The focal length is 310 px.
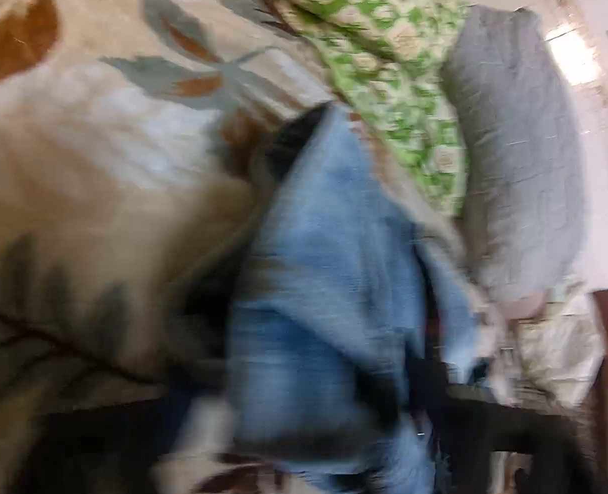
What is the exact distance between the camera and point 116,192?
97 millimetres

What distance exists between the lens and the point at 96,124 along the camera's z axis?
9.6cm

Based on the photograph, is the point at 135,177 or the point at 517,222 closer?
the point at 135,177

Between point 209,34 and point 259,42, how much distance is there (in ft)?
0.17

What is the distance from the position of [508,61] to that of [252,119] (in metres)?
0.50

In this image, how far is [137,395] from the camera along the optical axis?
0.08 metres

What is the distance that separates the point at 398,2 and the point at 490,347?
1.901 feet

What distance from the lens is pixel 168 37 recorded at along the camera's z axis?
13.9 cm

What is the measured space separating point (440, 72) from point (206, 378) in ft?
1.66

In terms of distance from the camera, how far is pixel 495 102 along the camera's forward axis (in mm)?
370

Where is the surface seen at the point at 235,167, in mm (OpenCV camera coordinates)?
(-35, -41, 151)

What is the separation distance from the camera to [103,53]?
102mm

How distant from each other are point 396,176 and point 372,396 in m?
0.30

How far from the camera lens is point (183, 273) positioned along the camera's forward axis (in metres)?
0.11

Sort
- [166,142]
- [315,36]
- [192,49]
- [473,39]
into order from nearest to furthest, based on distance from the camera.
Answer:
1. [166,142]
2. [192,49]
3. [315,36]
4. [473,39]

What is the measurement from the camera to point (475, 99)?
0.38 metres

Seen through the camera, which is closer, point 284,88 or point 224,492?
point 224,492

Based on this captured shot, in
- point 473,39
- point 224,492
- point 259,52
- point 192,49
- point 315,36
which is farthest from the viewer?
point 473,39

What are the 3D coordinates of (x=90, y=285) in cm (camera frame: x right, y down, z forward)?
(-6.9, 1.2, 8.2)

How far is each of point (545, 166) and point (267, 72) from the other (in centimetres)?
49.5

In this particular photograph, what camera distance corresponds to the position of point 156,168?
11.3cm

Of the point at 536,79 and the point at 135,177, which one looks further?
the point at 536,79

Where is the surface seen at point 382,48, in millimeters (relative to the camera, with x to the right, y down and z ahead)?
(89, -226, 288)
